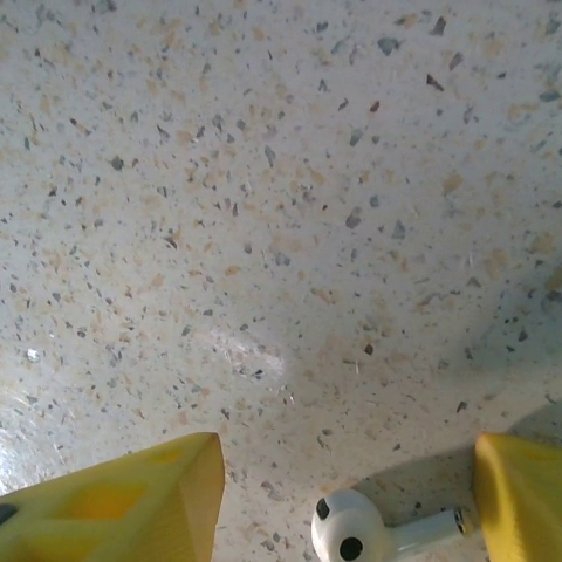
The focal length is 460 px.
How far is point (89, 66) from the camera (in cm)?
11.2
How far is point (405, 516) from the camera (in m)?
0.100
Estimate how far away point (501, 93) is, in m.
0.083
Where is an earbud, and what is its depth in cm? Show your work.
Location: (348, 529)
Opposite edges: (312, 525), (468, 525)
Span in pixels = 468 - 312 = 156 px
Physical span ≈ 3.4 cm
Depth = focal length · physical span / span in pixels = 460 · 3.4 / 156 = 10.0 cm
